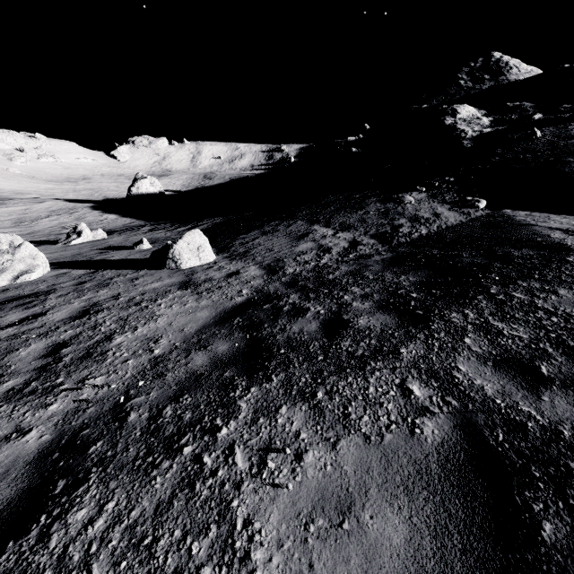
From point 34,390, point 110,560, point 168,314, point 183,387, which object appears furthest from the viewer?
point 168,314

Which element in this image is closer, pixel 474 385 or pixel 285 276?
pixel 474 385

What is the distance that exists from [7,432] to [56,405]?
1.34ft

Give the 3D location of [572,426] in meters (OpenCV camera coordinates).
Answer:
(2.08, 1.02, 2.09)

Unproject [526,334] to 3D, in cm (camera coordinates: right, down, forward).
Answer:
(262, 52, 314)

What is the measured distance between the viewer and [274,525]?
1739mm

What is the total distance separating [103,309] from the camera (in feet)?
18.6

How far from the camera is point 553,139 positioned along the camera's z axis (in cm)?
1597

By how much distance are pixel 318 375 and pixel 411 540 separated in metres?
1.49

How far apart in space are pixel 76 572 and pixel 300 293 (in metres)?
4.36

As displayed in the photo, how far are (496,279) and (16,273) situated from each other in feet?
39.8

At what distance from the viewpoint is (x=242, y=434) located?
2367mm

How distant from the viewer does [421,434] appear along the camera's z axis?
219 cm

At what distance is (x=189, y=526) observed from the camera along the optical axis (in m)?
1.79

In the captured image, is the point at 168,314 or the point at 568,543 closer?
the point at 568,543

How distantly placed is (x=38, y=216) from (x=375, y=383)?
127 feet

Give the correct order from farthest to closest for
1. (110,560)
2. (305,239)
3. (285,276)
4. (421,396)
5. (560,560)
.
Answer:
(305,239), (285,276), (421,396), (110,560), (560,560)

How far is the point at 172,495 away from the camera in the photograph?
197 centimetres

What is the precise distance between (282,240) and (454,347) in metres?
7.86

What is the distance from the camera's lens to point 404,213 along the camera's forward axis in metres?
11.2

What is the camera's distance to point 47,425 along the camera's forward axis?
2.87 metres

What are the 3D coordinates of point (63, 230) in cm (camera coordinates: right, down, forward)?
(-1870, -468, 2398)

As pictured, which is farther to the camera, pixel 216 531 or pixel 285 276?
pixel 285 276
